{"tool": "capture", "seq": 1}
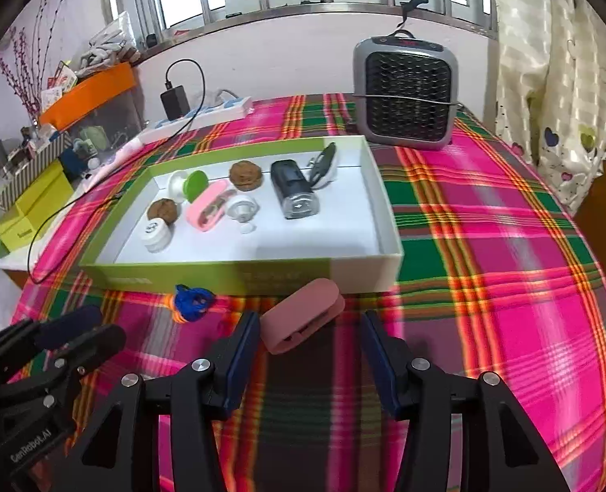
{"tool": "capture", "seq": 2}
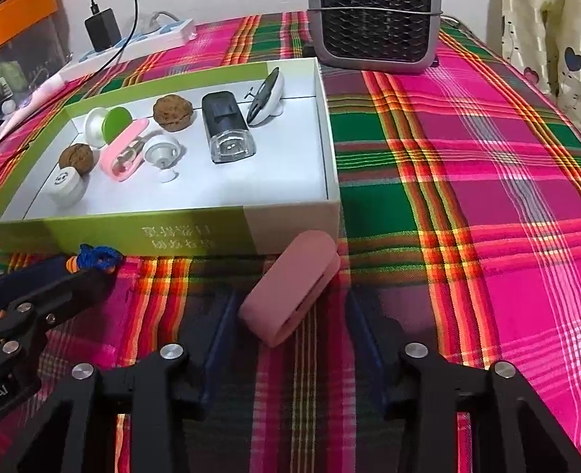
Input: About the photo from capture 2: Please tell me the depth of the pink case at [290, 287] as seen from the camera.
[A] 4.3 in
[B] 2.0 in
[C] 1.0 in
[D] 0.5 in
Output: [A]
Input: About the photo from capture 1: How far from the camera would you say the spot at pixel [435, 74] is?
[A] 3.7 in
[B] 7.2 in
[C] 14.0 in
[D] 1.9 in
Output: [B]
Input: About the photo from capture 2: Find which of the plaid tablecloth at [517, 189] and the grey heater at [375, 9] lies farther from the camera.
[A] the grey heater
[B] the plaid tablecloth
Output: [A]
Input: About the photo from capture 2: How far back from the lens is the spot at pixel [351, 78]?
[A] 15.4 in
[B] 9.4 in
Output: [B]
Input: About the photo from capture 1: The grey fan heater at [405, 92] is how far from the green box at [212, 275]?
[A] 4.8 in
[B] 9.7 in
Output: [B]
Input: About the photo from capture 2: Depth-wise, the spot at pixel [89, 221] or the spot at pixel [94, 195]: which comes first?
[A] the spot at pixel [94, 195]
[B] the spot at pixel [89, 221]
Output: [B]
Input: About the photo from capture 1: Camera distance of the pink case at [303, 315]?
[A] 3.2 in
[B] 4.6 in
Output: [B]
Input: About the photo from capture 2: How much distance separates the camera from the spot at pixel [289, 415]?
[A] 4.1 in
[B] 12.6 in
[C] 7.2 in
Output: [A]
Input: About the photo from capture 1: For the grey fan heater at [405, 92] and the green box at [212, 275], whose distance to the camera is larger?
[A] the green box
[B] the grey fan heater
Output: [B]
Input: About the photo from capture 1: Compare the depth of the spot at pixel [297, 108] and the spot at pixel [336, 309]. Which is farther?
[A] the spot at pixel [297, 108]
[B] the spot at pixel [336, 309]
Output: [A]
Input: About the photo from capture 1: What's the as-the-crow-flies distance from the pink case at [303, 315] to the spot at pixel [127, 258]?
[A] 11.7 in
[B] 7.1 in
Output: [B]
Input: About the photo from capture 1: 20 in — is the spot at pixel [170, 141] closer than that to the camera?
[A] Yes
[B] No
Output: [A]
